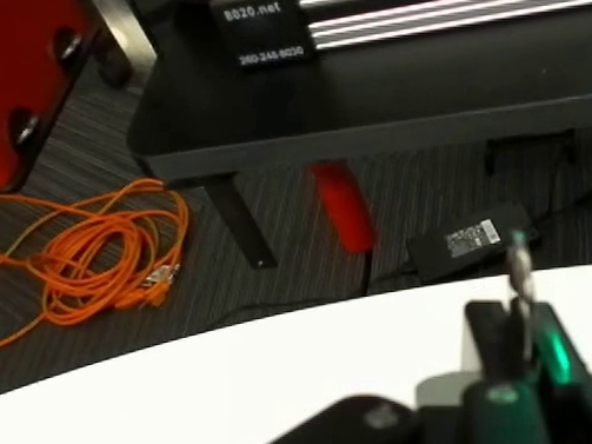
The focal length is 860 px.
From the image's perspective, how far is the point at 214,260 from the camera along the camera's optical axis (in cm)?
154.2

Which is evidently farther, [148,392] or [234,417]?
[148,392]

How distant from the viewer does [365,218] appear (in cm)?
52.4

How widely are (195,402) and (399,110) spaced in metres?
0.16

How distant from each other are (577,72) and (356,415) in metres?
0.26

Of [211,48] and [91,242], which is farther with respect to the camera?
[91,242]

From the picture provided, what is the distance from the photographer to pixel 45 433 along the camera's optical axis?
1.377 feet

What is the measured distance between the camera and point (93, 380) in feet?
1.41

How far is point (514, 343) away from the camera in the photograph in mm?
146

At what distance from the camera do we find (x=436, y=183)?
5.018 feet

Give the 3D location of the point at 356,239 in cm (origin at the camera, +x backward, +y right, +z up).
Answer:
(-53.0, 3.7, -1.1)

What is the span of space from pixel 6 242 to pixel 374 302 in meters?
1.50

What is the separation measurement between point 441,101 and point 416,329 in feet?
0.34

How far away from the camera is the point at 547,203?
1.41m

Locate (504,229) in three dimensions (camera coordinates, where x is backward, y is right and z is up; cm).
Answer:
(-138.7, 33.9, -1.2)

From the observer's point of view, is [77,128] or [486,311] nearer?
[486,311]

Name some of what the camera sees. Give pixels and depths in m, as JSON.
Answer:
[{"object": "metal handle", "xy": [523, 287], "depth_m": 0.166}]

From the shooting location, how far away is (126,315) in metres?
1.52
